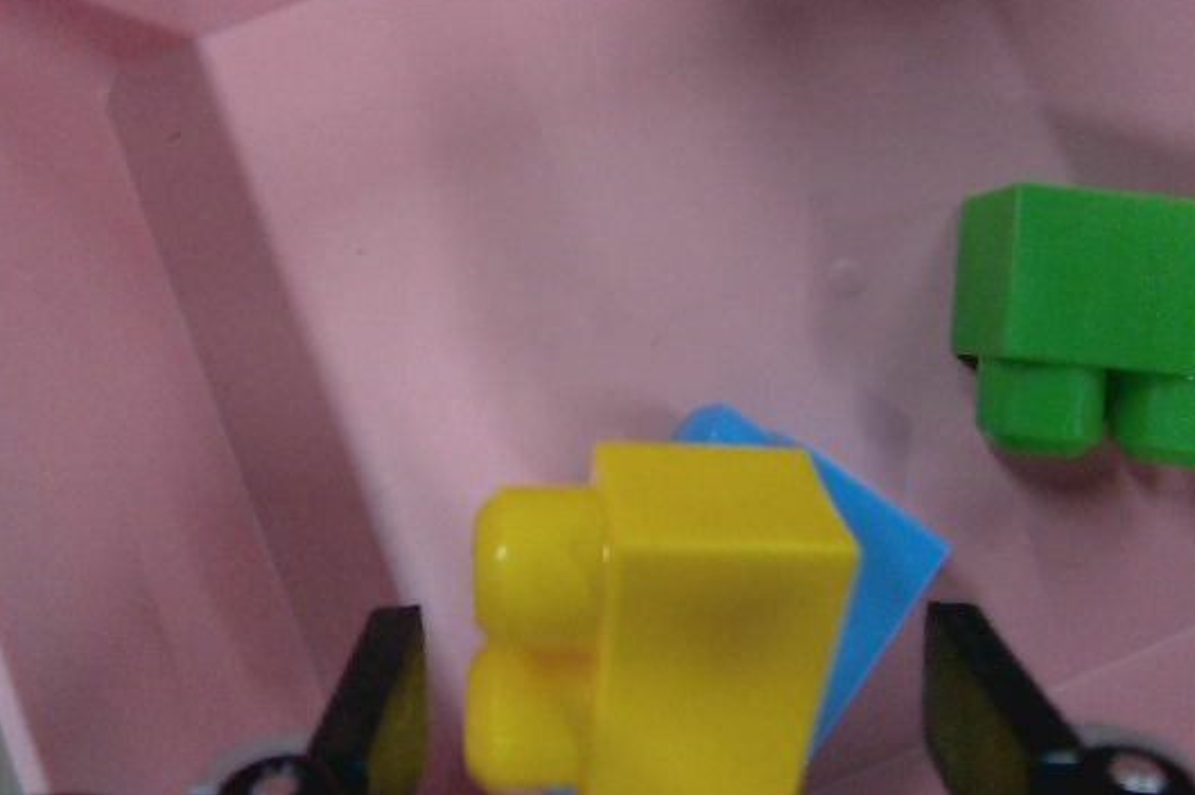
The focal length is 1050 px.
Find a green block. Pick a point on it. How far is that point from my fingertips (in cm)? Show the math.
Where the fingertips would meet: pixel (683, 635), depth ~ 16.0 cm
Green block: pixel (1130, 310), depth ~ 22.5 cm
Ahead = object depth - fingertip depth = 22.5 - 16.0 = 6.5 cm
Right of the fingertips ~ 10.1 cm
Down from the fingertips ~ -4.7 cm
Straight-line distance = sqrt(ahead**2 + right**2 + down**2) = sqrt(6.5**2 + 10.1**2 + (-4.7)**2) = 12.9 cm
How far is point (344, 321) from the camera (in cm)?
25.0
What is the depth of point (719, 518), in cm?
14.4
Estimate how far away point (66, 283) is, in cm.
20.2
